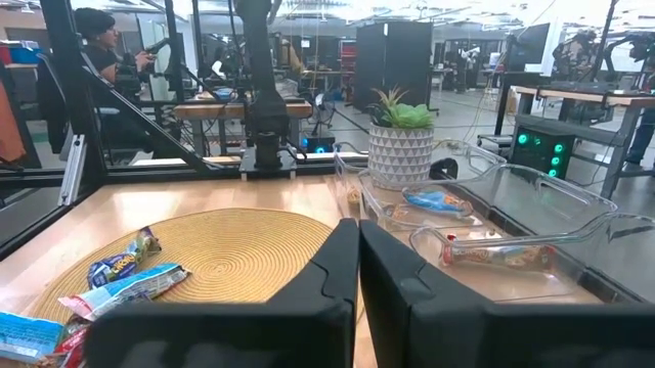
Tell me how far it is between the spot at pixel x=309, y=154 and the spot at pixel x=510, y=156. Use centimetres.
The 3D distance between the spot at pixel x=309, y=154 and the spot at pixel x=510, y=156 comes to 357 centimetres.

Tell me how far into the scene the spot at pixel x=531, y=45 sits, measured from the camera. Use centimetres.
The spot at pixel x=531, y=45 is at a depth of 348 centimetres.

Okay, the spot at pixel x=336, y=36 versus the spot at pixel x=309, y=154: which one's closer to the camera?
The spot at pixel x=336, y=36 and the spot at pixel x=309, y=154 differ in depth, and the closer of them is the spot at pixel x=309, y=154.

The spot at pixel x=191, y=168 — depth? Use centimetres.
In this image, the depth of the spot at pixel x=191, y=168 is roughly 74 centimetres.

